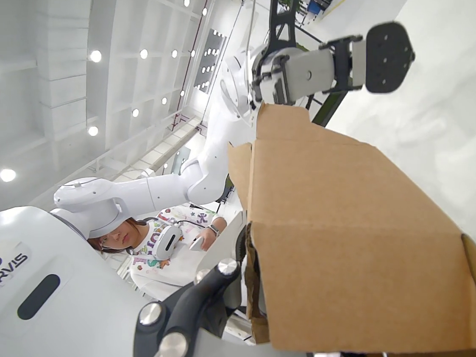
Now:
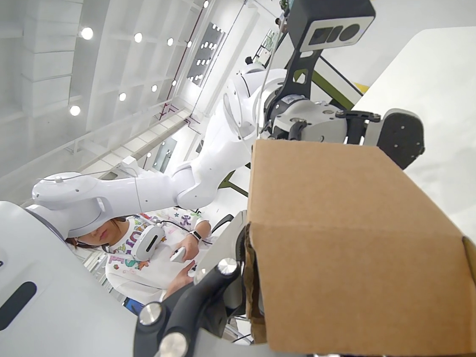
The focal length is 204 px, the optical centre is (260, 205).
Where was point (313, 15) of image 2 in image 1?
out of view
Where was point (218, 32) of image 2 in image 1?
[220, 37]
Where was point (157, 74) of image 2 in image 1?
[165, 87]
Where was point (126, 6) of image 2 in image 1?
[129, 25]
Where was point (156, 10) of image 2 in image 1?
[158, 25]
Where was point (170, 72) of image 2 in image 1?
[178, 83]
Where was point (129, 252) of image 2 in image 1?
[150, 252]
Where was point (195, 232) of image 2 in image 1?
[211, 226]
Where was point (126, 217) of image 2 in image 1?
[146, 221]
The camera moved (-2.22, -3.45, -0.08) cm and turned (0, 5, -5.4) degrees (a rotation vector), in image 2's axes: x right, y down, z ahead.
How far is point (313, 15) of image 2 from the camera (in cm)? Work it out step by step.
Match in image 1: out of view, so can't triangulate
Depth by eye ≈ 14.4 cm
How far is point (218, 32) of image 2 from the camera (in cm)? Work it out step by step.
Match in image 1: (220, 37)
Lens distortion: too large to triangulate
Depth by eye ≈ 520.8 cm
